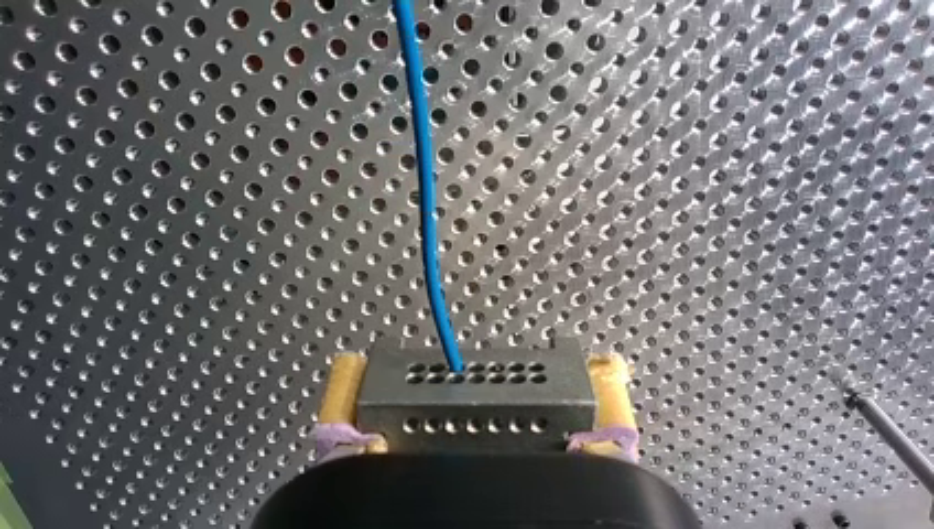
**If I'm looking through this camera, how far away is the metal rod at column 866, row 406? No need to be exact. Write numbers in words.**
four hundred thirty-three millimetres

